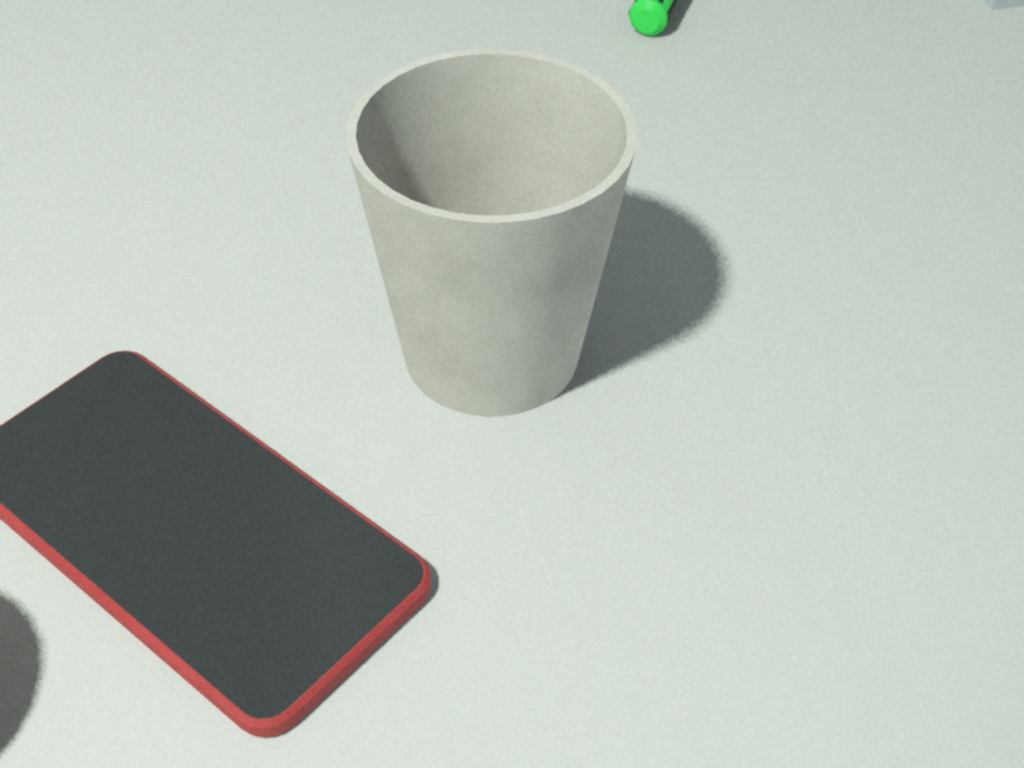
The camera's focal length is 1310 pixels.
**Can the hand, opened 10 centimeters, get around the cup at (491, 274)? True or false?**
true

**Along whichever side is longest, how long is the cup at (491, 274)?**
around 11.6 centimeters

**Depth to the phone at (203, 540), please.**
around 39.5 centimeters

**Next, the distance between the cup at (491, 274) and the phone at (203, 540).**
around 11.8 centimeters

